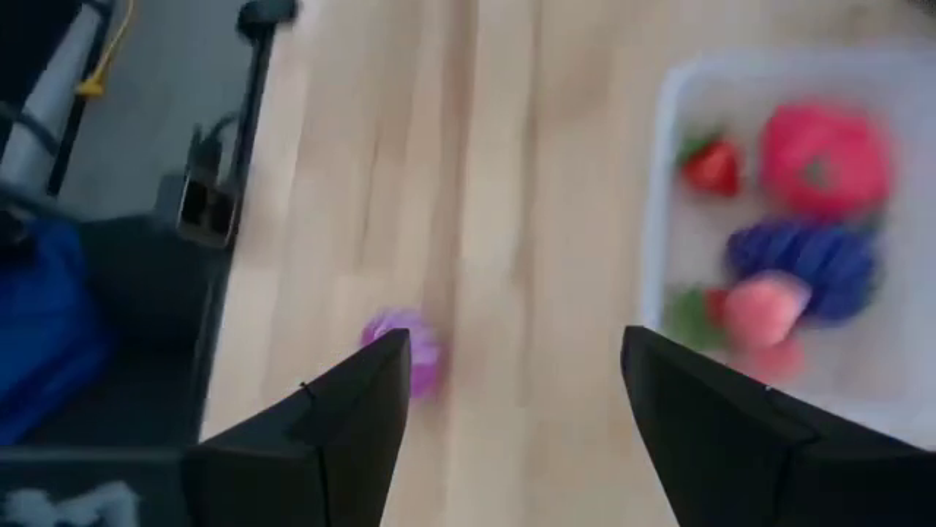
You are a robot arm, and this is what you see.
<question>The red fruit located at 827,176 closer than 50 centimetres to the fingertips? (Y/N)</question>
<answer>Y.</answer>
